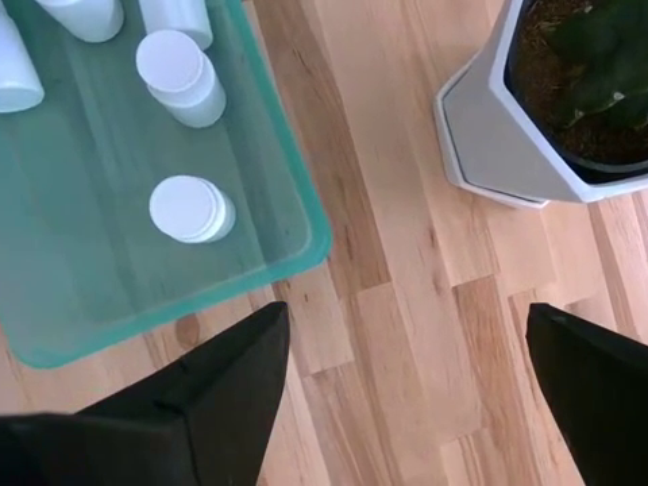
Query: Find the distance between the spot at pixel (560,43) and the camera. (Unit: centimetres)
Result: 21.3 cm.
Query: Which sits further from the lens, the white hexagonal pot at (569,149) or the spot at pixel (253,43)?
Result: The spot at pixel (253,43).
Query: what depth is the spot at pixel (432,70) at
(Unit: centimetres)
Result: 33.7 cm.
